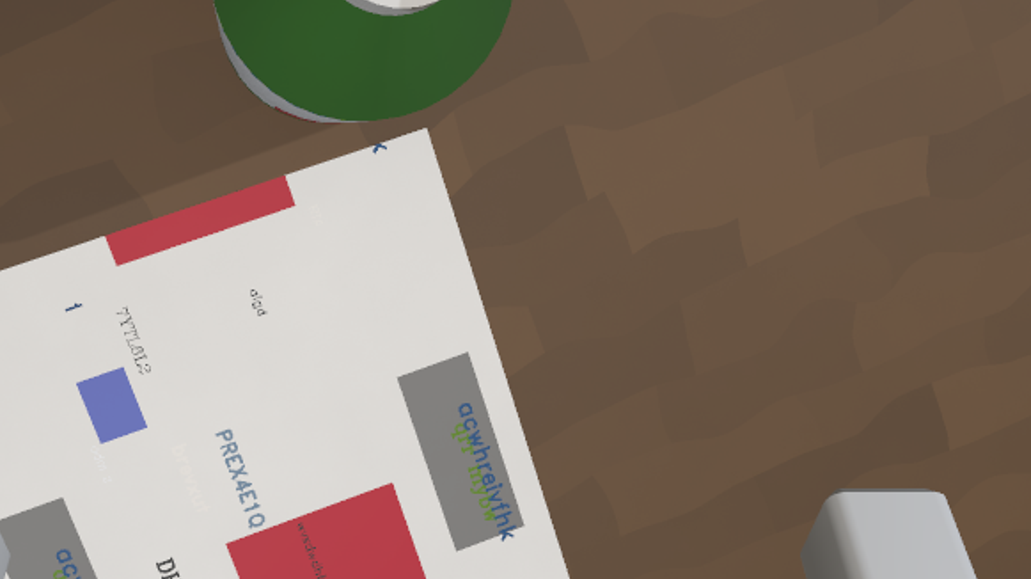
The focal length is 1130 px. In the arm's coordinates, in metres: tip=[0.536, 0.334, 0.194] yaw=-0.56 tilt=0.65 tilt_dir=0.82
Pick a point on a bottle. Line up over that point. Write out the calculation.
Bottle: pixel (348, 39)
Going straight down, the gripper lands at: (291, 246)
Gap right in the image ≈ 0.005 m
Gap up in the image ≈ 0.055 m
Image right, in the arm's axes = (cos(yaw), sin(yaw)) = (cos(-0.56), sin(-0.56)) = (0.847, -0.531)
Image up, in the arm's axes = (-sin(yaw), cos(yaw)) = (0.531, 0.847)
Move = gap right × image right + gap up × image up = 0.005 × (0.847, -0.531) + 0.055 × (0.531, 0.847) = (0.033, 0.044) m
Goal = tip + move = (0.536, 0.334) + (0.033, 0.044) = (0.569, 0.378) m
Distance to move = √(0.033² + 0.044²) = 0.055 m
Lined up before moving (within 0.02 m)? 0.055 ≥ 0.02, so no
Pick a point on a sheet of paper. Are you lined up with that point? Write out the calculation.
Sheet of paper: pixel (164, 487)
Going straight down, the gripper lands at: (291, 246)
Gap right in the image ≈ -0.043 m
Gap up in the image ≈ -0.081 m
Image right, in the arm's axes = (cos(yaw), sin(yaw)) = (cos(-0.56), sin(-0.56)) = (0.847, -0.531)
Image up, in the arm's axes = (-sin(yaw), cos(yaw)) = (0.531, 0.847)
Move = gap right × image right + gap up × image up = -0.043 × (0.847, -0.531) + (-0.081) × (0.531, 0.847) = (-0.079, -0.046) m
Goal = tip + move = (0.536, 0.334) + (-0.079, -0.046) = (0.457, 0.288) m
Distance to move = √((-0.079)² + (-0.046)²) = 0.091 m
Lined up (within 0.02 m)? 0.091 ≥ 0.02, so no
